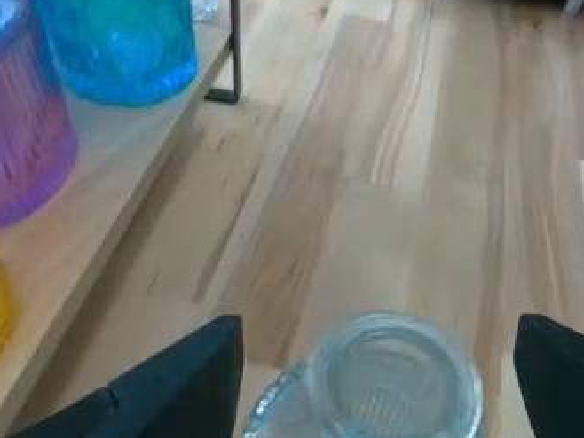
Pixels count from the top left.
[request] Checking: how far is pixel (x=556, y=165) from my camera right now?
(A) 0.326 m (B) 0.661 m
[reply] A
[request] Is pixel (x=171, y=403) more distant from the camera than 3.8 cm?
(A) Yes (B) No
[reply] A
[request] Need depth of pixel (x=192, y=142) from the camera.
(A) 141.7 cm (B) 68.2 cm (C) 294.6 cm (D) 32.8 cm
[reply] D
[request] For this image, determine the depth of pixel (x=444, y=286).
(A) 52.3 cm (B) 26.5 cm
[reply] B
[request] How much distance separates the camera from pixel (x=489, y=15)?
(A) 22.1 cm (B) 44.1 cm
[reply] B
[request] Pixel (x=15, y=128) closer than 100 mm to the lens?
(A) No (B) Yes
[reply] A
